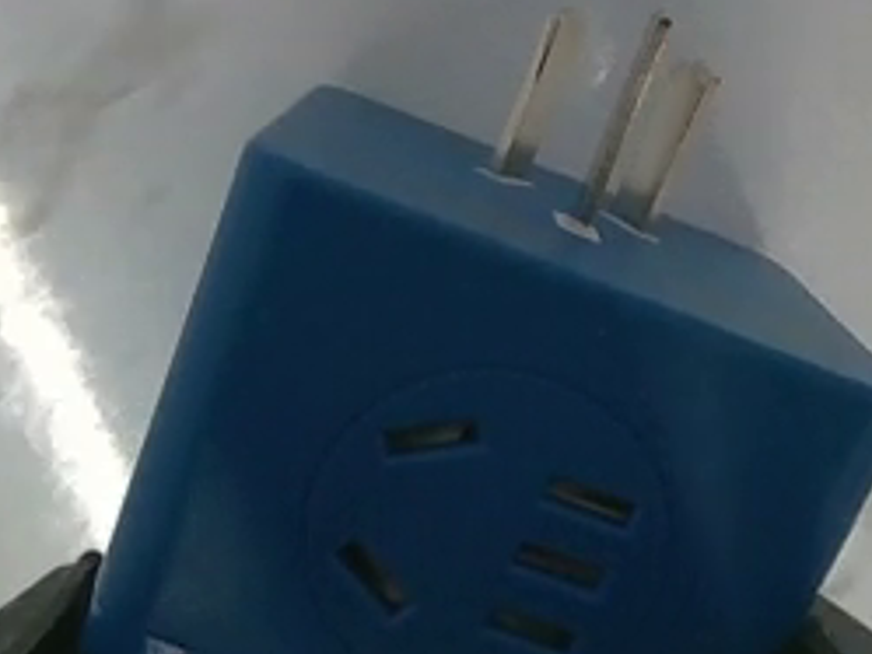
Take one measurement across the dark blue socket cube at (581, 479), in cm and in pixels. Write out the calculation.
Actual size: about 5.7 cm
Edge pixels: (179, 343), (832, 565)
Size in pixels = sqrt((832 - 179)^2 + (565 - 343)^2) = 690 px
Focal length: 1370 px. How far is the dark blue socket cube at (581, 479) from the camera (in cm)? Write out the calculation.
Depth = focal length * actual size / size in pixels = 1370 * 5.7 / 690 = 11.3 cm
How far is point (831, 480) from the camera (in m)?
0.112
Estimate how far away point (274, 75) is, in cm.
16.2
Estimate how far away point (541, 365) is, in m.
0.110
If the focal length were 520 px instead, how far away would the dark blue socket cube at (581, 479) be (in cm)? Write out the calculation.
Depth = focal length * actual size / size in pixels = 520 * 5.7 / 690 = 4.3 cm
